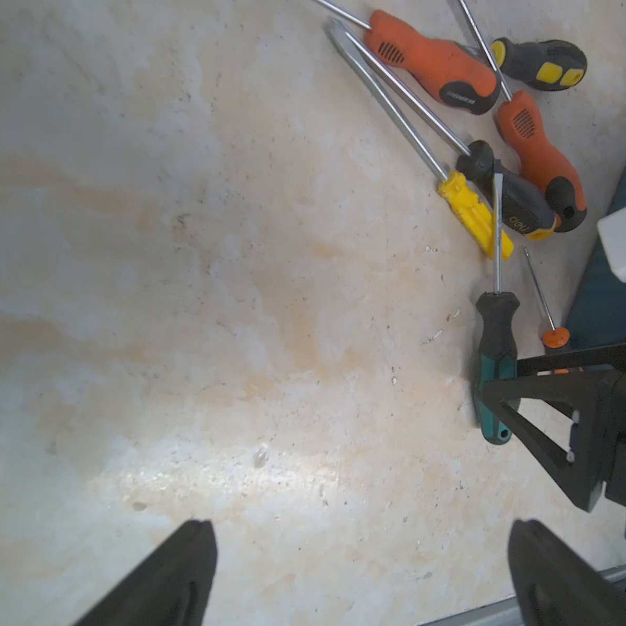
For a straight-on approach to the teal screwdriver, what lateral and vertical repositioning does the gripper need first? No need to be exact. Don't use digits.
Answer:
Nine centimetres to the right, zero centimetres up.
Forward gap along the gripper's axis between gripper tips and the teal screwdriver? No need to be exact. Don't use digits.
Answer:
Fourteen centimetres.
